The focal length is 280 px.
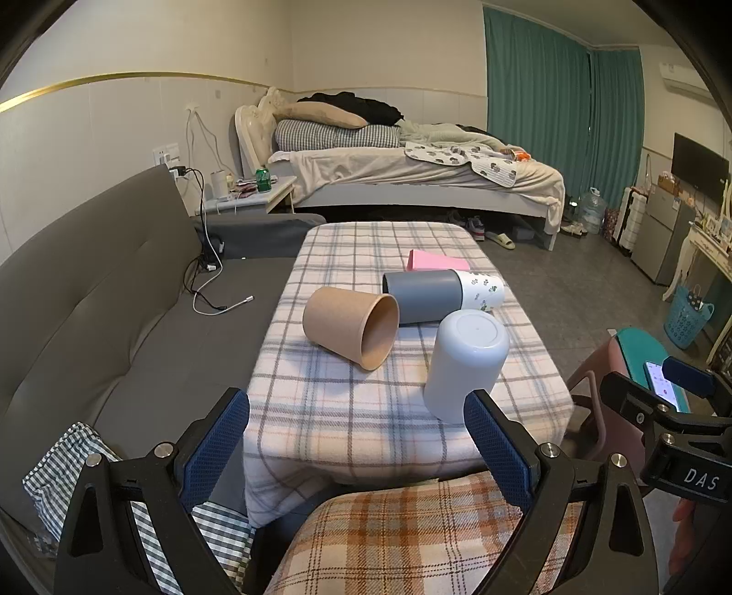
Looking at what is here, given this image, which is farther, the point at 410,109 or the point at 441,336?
the point at 410,109

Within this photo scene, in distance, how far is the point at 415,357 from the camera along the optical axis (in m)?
0.34

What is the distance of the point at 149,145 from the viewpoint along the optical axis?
28.94 inches

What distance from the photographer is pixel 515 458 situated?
6.5 centimetres

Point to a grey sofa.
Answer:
[92,293]

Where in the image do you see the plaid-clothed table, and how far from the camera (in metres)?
(320, 412), 0.286 metres

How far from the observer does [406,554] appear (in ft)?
0.48

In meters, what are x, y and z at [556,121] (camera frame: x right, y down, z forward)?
(2.482, -2.365, 2.169)

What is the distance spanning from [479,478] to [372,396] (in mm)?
145

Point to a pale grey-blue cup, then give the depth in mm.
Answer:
(465, 364), 218 mm

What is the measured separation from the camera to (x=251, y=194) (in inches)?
46.76

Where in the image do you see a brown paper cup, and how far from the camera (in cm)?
(350,325), 28.9 cm

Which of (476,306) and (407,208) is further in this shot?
(407,208)

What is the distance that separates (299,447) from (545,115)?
12.964 ft

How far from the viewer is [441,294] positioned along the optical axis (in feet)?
1.16

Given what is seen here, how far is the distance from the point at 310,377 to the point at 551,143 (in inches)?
153.31

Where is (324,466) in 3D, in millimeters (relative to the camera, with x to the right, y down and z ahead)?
(-30, 150, 249)

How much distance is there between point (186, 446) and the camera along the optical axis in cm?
6.8

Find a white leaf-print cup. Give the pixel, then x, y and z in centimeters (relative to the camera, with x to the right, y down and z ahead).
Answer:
(482,290), at (17.8, -3.2, 36.3)

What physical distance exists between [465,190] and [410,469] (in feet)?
5.50

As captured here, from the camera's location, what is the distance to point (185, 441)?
7.0cm

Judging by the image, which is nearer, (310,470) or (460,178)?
(310,470)
